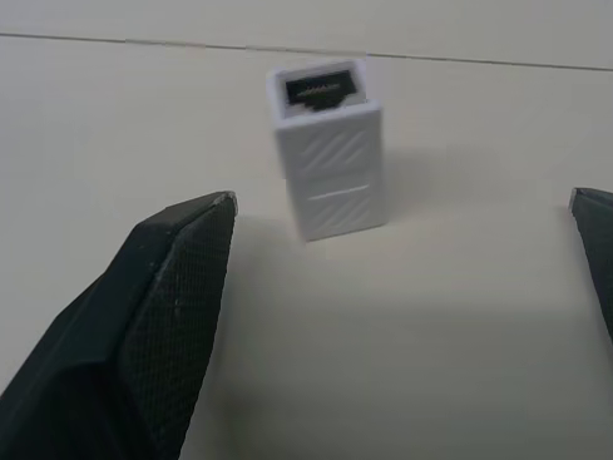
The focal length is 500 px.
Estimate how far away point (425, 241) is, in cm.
11.2
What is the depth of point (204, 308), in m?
0.080
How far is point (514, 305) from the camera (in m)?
0.100
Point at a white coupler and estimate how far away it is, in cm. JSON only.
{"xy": [326, 153], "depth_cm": 9.7}
